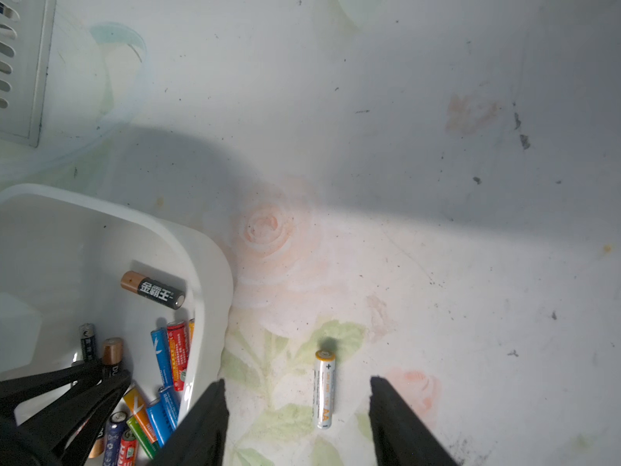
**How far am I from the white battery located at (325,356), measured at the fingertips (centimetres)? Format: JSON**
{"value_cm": 9.6}

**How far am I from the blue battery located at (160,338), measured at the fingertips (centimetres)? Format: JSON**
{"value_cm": 15.6}

